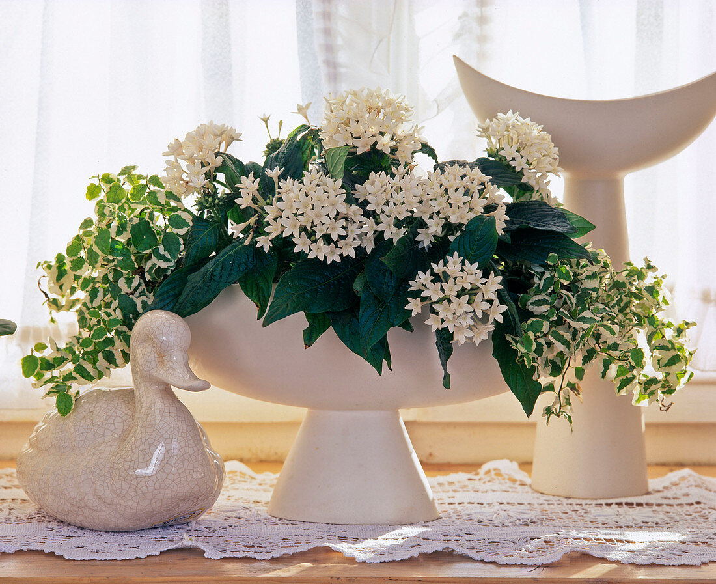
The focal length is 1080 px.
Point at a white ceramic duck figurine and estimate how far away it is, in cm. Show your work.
Position in the image: (129, 443)
Opposite edges: (69, 521), (189, 332)
Size in pixels = √((189 - 69)² + (521 - 332)²) = 224 px
Real size ≈ 14.8 cm
Distance = focal length · real size / size in pixels = 1080 · 14.8 / 224 = 71.4 cm
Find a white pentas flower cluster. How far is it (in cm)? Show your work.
Position in the image: (427, 201)
Opposite edges: (366, 207), (502, 196)
Size in pixels = √((502 - 366)² + (207 - 196)²) = 136 px
Real size ≈ 8.6 cm
Distance = focal length · real size / size in pixels = 1080 · 8.6 / 136 = 68.3 cm
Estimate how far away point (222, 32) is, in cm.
99.9
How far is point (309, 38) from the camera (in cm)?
99.8
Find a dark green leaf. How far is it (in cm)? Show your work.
Position in the image: (314, 289)
Opposite edges: (269, 306), (360, 266)
Size in pixels = √((360 - 269)² + (306 - 266)²) = 99 px
Real size ≈ 6.4 cm
Distance = focal length · real size / size in pixels = 1080 · 6.4 / 99 = 69.8 cm
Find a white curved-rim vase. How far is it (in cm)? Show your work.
Position in the image: (341, 408)
Opposite edges: (186, 320), (431, 492)
Size in pixels = √((431 - 186)² + (492 - 320)²) = 299 px
Real size ≈ 20.5 cm
Distance = focal length · real size / size in pixels = 1080 · 20.5 / 299 = 74.0 cm
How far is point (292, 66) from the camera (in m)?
1.006
